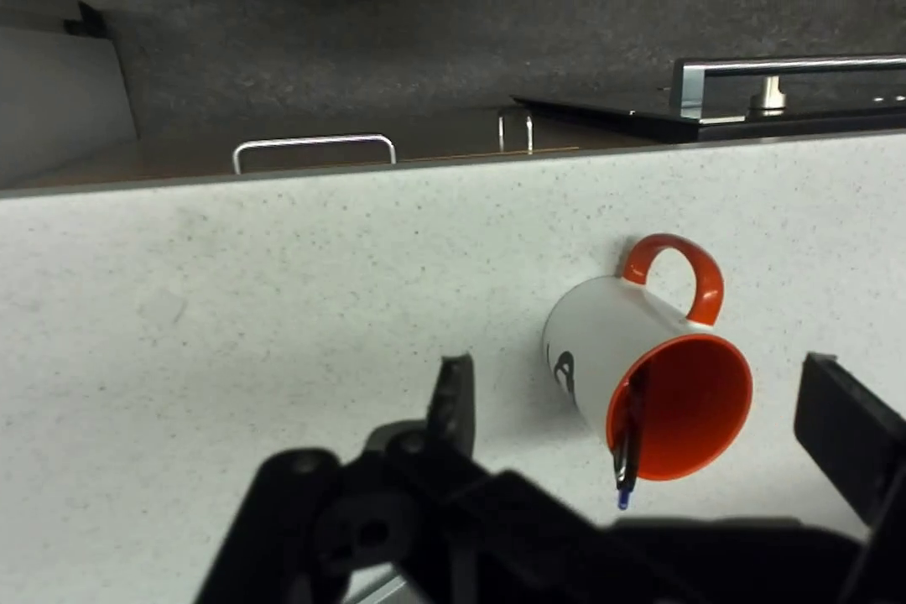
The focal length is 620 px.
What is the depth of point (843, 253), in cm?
43.2
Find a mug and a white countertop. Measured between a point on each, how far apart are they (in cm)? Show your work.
Mug: pixel (609, 331), depth ≈ 32.7 cm
White countertop: pixel (226, 294), depth ≈ 32.6 cm
Offset across the image ≈ 20.3 cm
Depth offset = 32.7 - 32.6 = 0.1 cm
Straight-line distance = √(offset across the image² + depth offset²) = √(20.3² + 0.1²) = 20.3 cm
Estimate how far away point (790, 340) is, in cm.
44.5
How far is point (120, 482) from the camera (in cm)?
34.4
